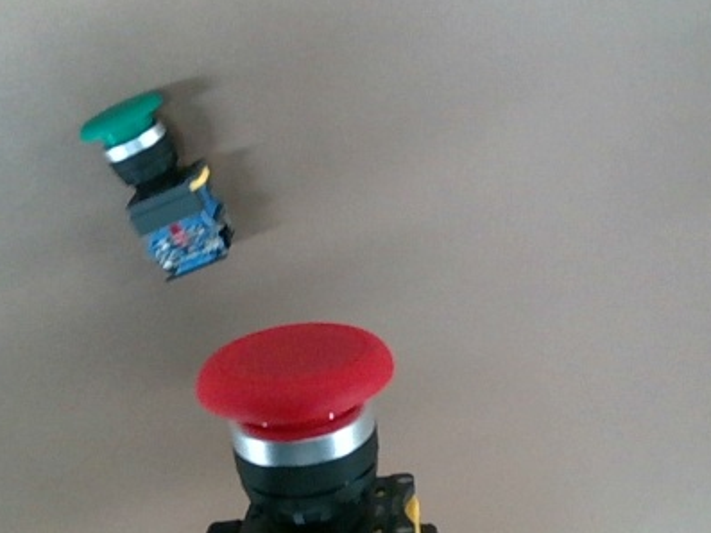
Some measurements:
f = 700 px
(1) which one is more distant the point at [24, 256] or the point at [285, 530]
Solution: the point at [24, 256]
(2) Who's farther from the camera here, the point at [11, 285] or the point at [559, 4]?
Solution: the point at [11, 285]
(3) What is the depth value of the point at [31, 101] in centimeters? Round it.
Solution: 32 cm
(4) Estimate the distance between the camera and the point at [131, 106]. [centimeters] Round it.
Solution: 31 cm
